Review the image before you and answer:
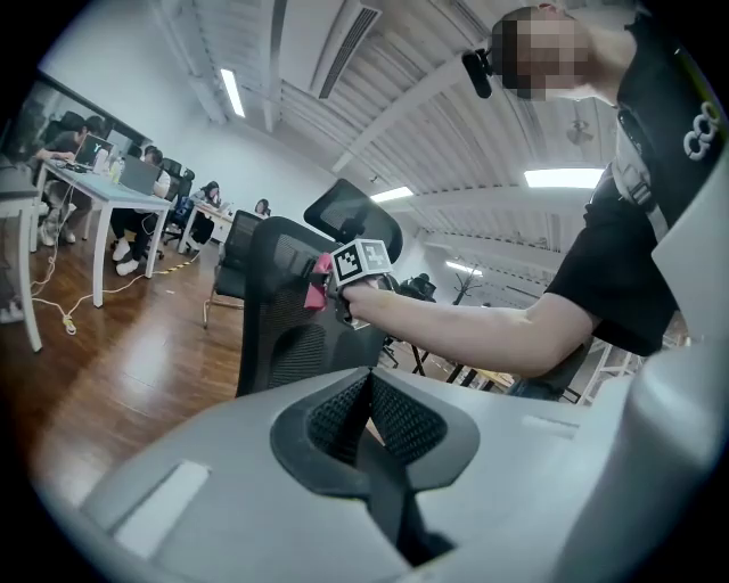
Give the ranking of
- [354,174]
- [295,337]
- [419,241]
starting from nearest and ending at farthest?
1. [295,337]
2. [354,174]
3. [419,241]

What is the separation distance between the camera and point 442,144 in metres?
1.681

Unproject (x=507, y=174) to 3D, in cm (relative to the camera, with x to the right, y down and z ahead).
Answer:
(170.9, -137.2, 150.9)

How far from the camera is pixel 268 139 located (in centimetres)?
255.3

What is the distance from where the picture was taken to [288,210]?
3.221 metres

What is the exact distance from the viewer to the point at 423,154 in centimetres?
205.4

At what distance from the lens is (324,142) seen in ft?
9.220

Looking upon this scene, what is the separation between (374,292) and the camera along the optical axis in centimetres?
28.7

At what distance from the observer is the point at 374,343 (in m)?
0.548

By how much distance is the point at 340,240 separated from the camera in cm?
49.2

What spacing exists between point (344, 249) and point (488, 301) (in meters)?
5.479

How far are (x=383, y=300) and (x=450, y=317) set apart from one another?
10.5cm

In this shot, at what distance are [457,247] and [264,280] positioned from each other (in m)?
4.327

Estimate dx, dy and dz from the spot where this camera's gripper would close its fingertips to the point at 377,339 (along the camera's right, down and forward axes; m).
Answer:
(0.030, 0.120, 0.446)

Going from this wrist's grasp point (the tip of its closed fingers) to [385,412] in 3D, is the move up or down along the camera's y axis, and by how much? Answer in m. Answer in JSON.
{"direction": "down", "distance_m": 0.020}

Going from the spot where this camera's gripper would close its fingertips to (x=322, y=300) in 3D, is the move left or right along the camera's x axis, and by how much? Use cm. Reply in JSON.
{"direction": "left", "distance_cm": 10.9}

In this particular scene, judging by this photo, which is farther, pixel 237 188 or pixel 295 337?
pixel 237 188

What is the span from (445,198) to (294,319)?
3159 millimetres

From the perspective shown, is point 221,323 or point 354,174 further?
point 354,174

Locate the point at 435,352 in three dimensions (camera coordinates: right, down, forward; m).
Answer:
(0.101, 0.095, 0.233)

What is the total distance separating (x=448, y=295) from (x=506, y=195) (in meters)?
3.287

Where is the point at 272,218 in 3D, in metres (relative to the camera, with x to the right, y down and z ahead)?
(-0.200, -0.149, 0.328)

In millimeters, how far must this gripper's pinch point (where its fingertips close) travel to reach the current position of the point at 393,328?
157

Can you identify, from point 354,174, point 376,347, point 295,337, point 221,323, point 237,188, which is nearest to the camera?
point 295,337

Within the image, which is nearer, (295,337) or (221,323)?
(295,337)

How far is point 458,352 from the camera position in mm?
212

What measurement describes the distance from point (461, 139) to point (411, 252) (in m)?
3.292
